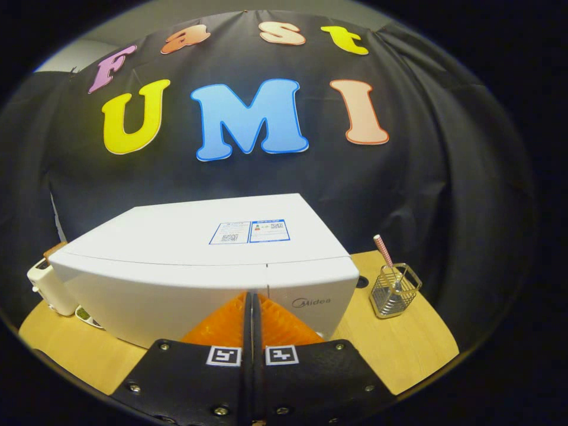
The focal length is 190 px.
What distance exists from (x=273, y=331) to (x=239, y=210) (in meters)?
0.23

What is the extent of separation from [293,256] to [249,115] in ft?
1.68

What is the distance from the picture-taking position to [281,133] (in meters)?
0.52

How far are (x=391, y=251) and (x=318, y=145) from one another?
0.52 meters

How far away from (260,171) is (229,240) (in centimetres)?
39.3

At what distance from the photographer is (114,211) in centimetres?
49.7

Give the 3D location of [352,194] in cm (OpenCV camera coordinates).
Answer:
(22.5, -7.0, 59.9)

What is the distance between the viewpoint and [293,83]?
0.48 m

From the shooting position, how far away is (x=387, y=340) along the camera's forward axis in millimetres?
248

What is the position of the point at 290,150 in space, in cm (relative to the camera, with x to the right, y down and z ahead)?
(2.3, -20.9, 54.1)

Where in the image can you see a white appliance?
(47, 285)

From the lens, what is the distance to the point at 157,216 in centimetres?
28.5

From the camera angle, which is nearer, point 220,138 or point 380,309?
point 380,309

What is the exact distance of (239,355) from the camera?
58 millimetres

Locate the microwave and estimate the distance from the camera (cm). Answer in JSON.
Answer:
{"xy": [201, 266], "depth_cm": 14.6}

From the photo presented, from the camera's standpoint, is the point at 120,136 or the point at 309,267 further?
the point at 120,136

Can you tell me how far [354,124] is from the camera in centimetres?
53.8

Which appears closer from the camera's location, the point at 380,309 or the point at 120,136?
the point at 380,309

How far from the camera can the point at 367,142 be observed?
55.7cm

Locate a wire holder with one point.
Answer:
(393, 291)

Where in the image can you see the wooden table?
(403, 349)
